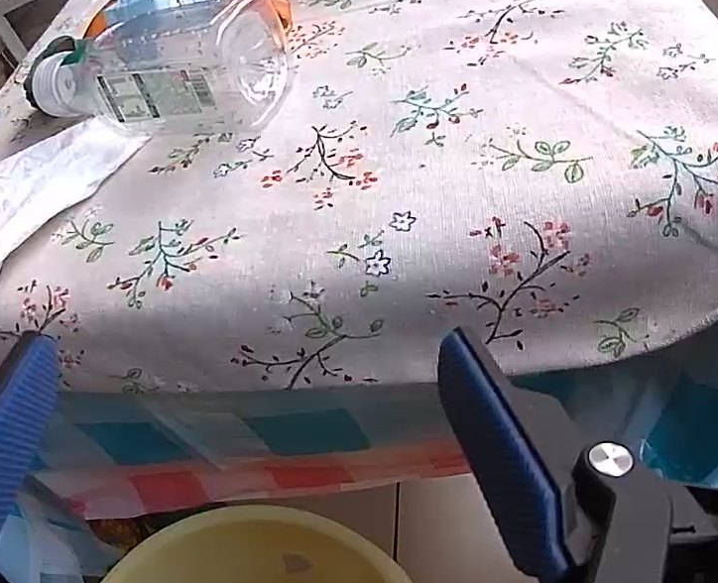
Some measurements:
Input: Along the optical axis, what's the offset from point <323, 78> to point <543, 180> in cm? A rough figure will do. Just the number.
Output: -9
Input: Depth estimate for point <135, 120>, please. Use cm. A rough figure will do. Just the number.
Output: 29
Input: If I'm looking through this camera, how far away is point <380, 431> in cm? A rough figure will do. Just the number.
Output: 31
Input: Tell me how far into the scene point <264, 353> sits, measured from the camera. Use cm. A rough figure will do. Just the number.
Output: 23
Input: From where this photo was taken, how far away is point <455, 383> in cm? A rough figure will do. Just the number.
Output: 11
